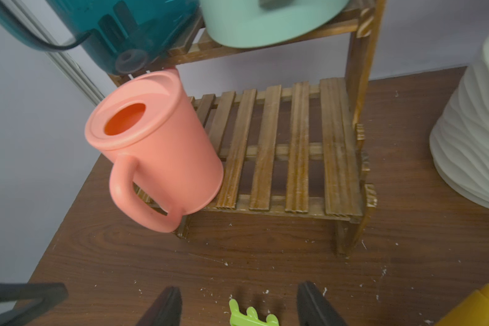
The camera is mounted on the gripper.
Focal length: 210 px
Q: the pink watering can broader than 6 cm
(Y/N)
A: Y.
